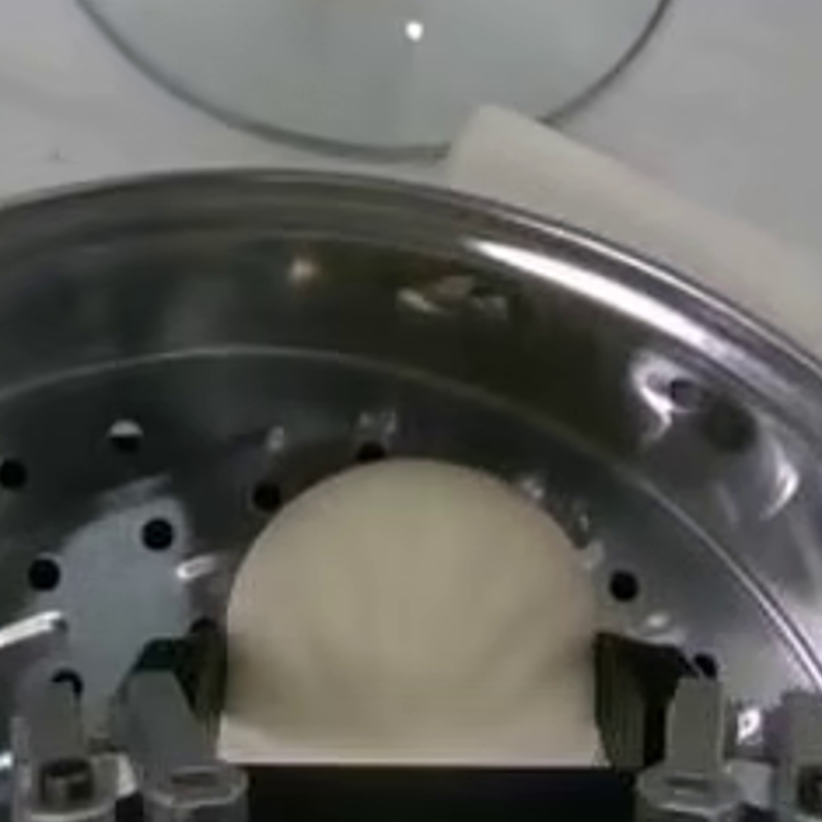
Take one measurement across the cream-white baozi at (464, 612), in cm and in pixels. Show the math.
Physical size ≈ 7.7 cm
Opposite edges: (225, 612), (599, 612)
Size in pixels = 599 - 225 = 374 px
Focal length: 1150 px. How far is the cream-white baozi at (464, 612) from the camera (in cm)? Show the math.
Depth = focal length * physical size / size in pixels = 1150 * 7.7 / 374 = 23.7 cm
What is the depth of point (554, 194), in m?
0.213
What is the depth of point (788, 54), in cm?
49.5
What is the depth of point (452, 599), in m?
0.226
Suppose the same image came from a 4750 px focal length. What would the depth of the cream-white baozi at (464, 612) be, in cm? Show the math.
Depth = focal length * physical size / size in pixels = 4750 * 7.7 / 374 = 97.8 cm
